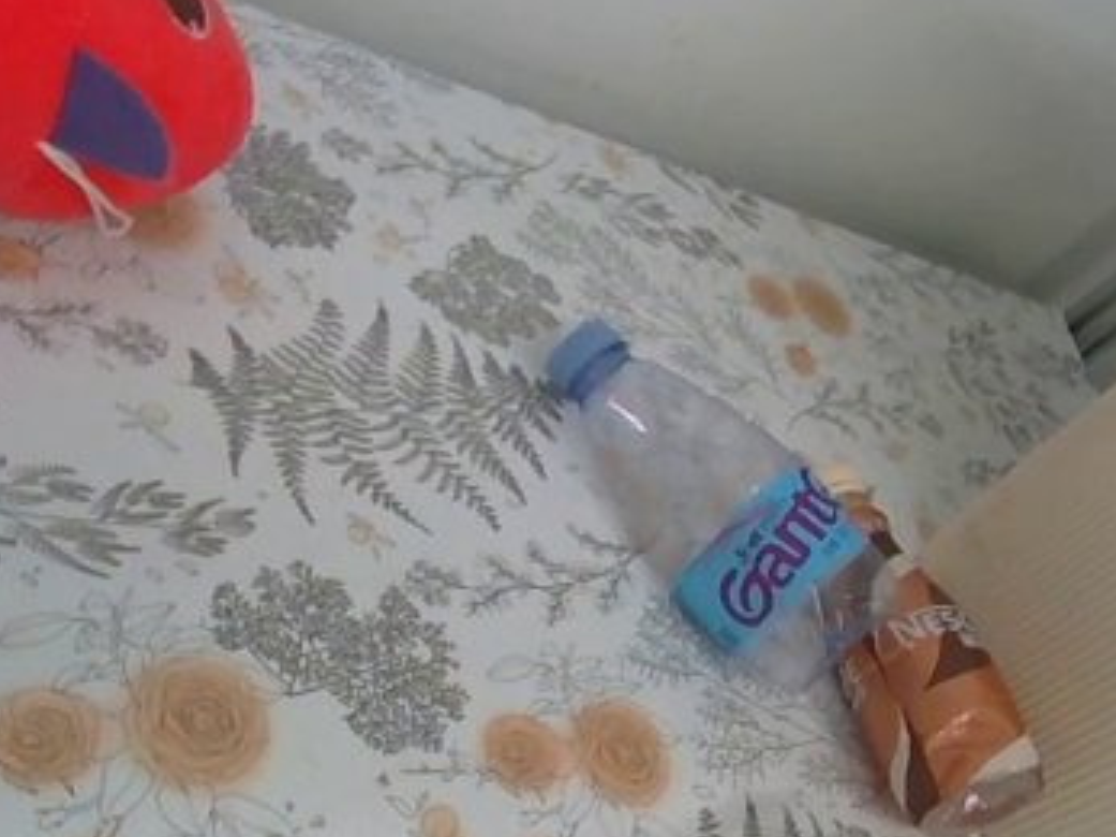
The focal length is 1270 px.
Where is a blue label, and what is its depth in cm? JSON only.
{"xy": [789, 539], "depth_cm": 45.1}
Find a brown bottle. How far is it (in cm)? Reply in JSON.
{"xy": [931, 700], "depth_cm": 48.3}
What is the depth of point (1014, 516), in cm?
54.9
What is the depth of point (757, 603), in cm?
45.9
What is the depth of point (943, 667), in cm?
48.7
